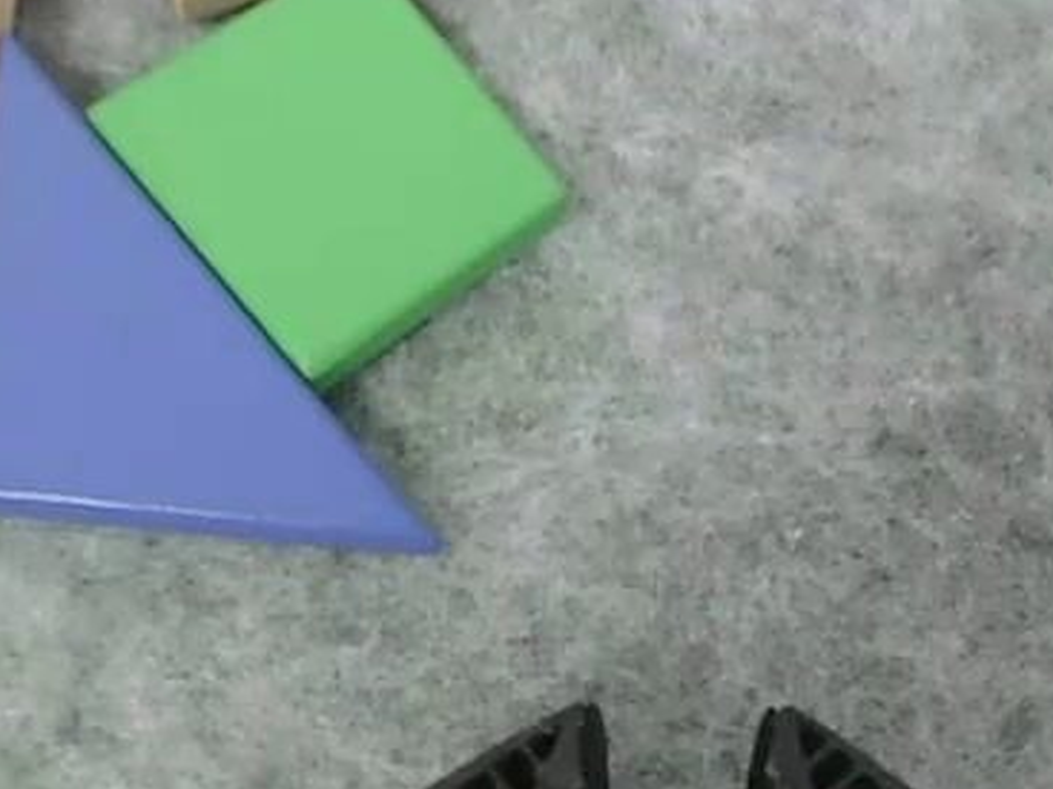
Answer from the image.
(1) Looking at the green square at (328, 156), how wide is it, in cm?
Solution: 3.5
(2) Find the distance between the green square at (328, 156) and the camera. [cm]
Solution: 13.7
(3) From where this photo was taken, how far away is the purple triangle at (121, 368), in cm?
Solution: 12.8
